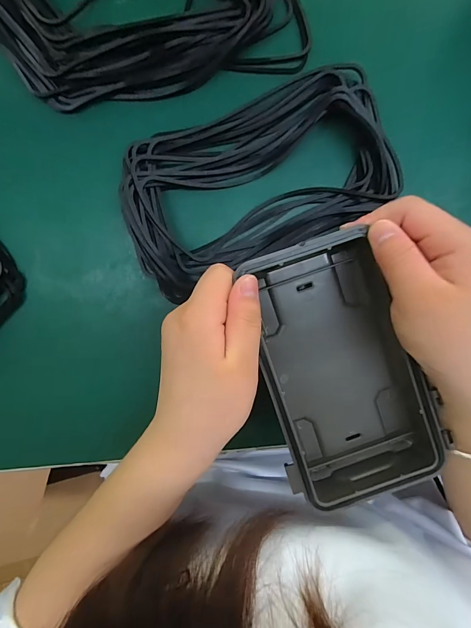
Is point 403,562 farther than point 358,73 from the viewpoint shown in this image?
No

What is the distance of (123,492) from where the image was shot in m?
0.208

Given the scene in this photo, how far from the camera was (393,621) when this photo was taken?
166 mm

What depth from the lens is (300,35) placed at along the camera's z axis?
229 millimetres

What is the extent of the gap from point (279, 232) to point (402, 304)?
0.341 feet

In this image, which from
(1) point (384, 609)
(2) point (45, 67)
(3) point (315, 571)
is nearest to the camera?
(1) point (384, 609)

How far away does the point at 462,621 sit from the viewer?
16.1cm

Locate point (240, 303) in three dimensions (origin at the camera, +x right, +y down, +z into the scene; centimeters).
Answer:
(0.3, -0.6, 18.6)

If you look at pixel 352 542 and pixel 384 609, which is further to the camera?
pixel 352 542

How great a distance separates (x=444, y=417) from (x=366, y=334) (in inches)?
2.79

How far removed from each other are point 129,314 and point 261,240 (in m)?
0.117

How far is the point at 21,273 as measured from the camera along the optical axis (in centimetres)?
24.5

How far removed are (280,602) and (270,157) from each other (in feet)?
0.964

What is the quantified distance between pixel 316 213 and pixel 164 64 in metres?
0.153

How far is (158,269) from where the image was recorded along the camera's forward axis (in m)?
0.235

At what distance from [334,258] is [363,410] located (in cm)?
11.4

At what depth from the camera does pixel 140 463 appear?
0.207m

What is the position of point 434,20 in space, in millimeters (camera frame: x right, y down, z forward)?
(170, -250, 277)

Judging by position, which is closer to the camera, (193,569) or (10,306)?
(193,569)

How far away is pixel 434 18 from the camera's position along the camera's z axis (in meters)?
0.276

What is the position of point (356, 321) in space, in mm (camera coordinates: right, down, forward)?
(87, 6, 233)

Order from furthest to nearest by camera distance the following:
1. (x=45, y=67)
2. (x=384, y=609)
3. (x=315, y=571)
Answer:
(x=45, y=67) > (x=315, y=571) > (x=384, y=609)

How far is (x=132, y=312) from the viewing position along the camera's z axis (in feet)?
0.830
